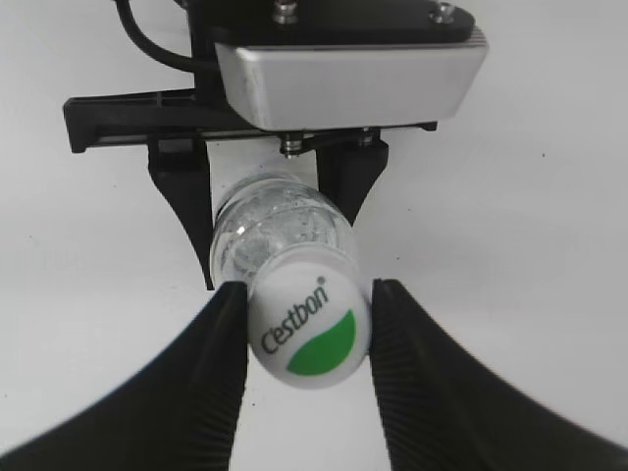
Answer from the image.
1. Am I, at my fingertips, closer than 0.7 inches to the white cap at pixel (311, 337)? (yes/no)
Yes.
